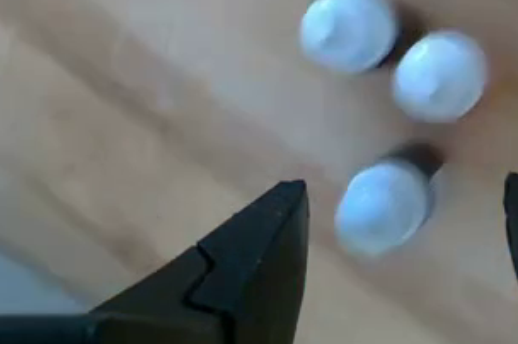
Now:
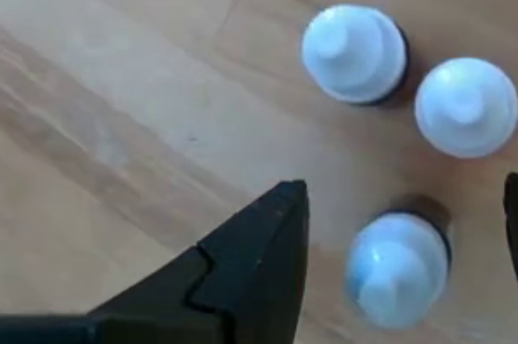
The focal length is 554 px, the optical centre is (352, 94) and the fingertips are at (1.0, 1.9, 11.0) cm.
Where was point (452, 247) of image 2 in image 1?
[438, 190]
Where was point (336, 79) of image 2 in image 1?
[329, 56]
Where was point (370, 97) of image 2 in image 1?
[360, 69]
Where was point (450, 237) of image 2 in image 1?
[437, 182]
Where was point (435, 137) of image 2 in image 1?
[408, 107]
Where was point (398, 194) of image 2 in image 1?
[397, 143]
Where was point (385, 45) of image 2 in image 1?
[370, 27]
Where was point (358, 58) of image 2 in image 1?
[345, 41]
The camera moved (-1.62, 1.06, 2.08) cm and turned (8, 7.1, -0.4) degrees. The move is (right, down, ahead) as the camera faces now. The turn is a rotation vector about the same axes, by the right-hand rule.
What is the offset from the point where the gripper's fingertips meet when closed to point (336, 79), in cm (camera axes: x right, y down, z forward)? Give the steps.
Same point in image 1: (329, 56)
Lens distortion: small
With the camera's turn undone = (329, 56) rotated by (-8, -7.1, 0.4) degrees = (259, 133)
Parallax in x = 259 − 336 = -77 px
Pixels from centre = 259 − 352 = -93 px
Depth = (focal length × move right − pixels from centre × move ahead) / parallax = (554 × (-1.62) − (-93) × 2.08) / (-77) = (-897.48 − (-193.44)) / (-77) = -704.04 / (-77) = 9.1 cm
Right of the camera = (x − centre x) × depth / focal length = (336 − 352) × 9.1 / 554 = -0.3 cm
Down from the camera = (y − centre y) × depth / focal length = (79 − 94) × 9.1 / 554 = -0.2 cm
Offset = (right, down, depth) − fingertips = (-0.3, -0.2, 9.1) − (1.0, 1.9, 11.0) = (-1.3, -2.1, -1.9) cm
Would closing now pinch that exact spot? no
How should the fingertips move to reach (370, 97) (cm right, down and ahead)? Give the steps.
Same point in image 1: (360, 69)
Lens distortion: small
With the camera's turn undone = (360, 69) rotated by (-8, -7.1, 0.4) degrees = (291, 147)
Parallax in x = 291 − 370 = -79 px
Pixels from centre = 291 − 352 = -61 px
Depth = (focal length × move right − pixels from centre × move ahead) / parallax = (554 × (-1.62) − (-61) × 2.08) / (-79) = (-897.48 − (-126.88)) / (-79) = -770.6 / (-79) = 9.8 cm
Right of the camera = (x − centre x) × depth / focal length = (370 − 352) × 9.8 / 554 = 0.3 cm
Down from the camera = (y − centre y) × depth / focal length = (97 − 94) × 9.8 / 554 = 0.1 cm
Offset = (right, down, depth) − fingertips = (0.3, 0.1, 9.8) − (1.0, 1.9, 11.0) = (-0.7, -1.8, -1.2) cm
Would closing now pinch that exact spot? no
